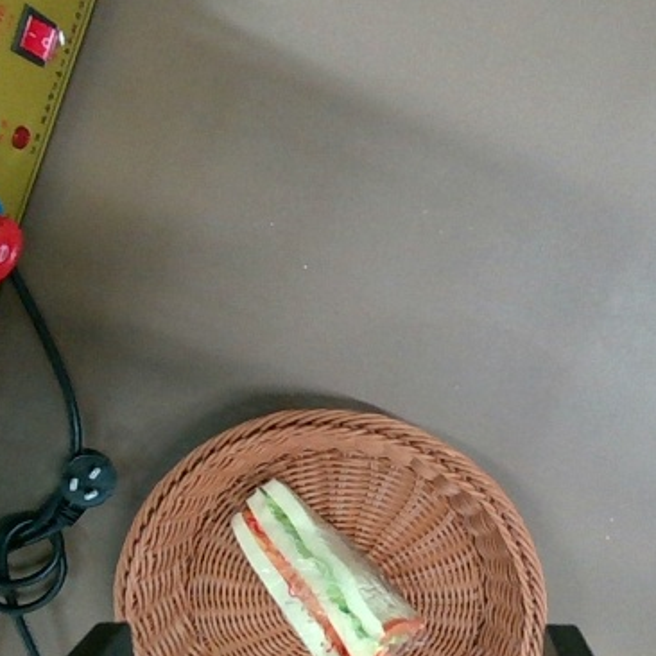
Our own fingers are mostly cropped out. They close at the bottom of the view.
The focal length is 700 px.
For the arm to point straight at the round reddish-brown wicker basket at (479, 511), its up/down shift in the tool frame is 0.065 metres down.
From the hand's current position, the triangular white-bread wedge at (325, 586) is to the left.
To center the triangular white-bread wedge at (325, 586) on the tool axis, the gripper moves 0.029 metres left and 0.096 metres down.
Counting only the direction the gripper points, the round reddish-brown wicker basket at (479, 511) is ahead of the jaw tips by 0.295 metres.
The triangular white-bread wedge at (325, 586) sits 0.420 metres from the camera.
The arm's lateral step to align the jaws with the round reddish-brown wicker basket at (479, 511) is 0.070 metres right.
